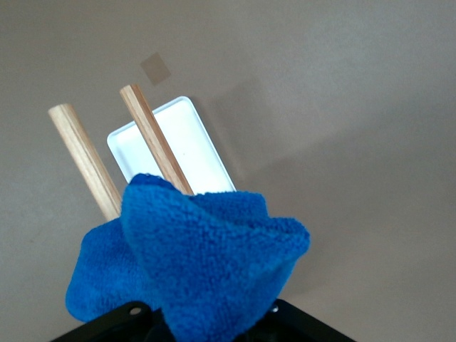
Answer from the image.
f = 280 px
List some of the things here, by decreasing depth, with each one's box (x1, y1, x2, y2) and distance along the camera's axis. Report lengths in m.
- white plastic tray: [107, 96, 235, 194], 0.308 m
- wooden stick: [120, 85, 193, 195], 0.203 m
- wooden stick: [48, 104, 120, 221], 0.178 m

